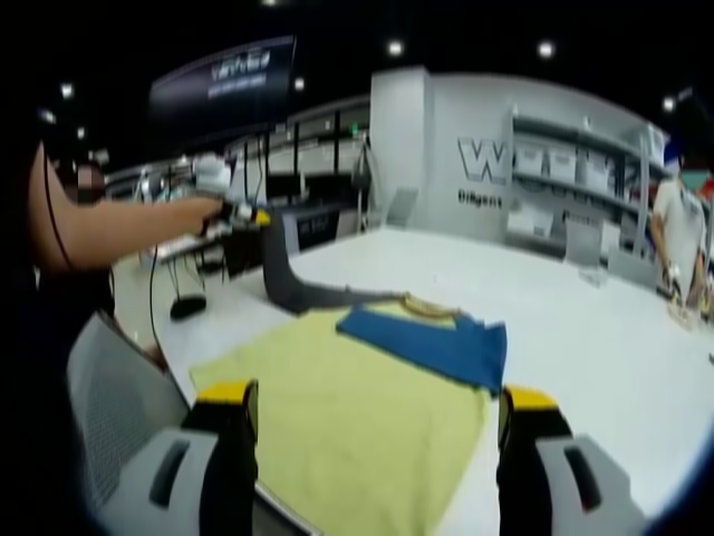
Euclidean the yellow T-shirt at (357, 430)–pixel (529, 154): 90.9 in
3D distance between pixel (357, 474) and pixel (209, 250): 169.8 in
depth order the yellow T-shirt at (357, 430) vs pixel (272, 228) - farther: pixel (272, 228)
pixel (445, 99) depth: 83.2 in
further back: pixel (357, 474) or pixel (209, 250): pixel (209, 250)
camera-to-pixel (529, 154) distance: 59.8 in
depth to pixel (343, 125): 131.2 in
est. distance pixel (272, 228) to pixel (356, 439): 16.1 in
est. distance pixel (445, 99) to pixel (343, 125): 73.9 in
